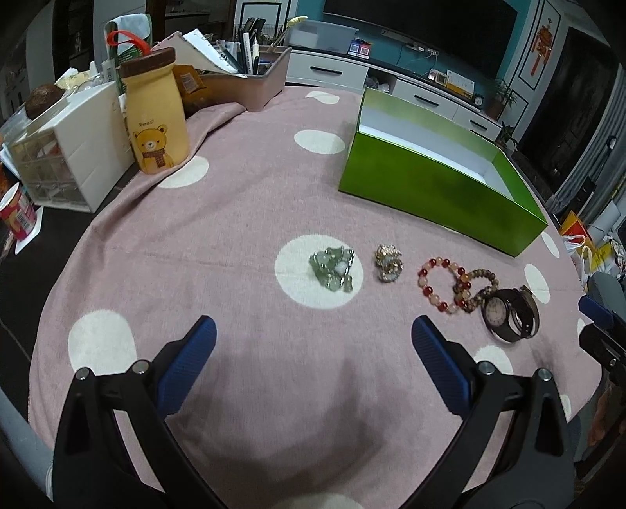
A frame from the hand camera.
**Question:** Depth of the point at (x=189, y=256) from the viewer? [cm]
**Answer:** 17.7 cm.

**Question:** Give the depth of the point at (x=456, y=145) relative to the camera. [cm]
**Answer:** 34.7 cm.

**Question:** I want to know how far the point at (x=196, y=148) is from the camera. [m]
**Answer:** 0.260 m.

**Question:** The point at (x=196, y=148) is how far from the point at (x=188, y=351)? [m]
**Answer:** 0.263 m.

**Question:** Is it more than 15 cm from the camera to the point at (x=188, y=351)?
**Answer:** Nope.

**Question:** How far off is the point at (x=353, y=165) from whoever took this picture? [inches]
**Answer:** 8.9 in.

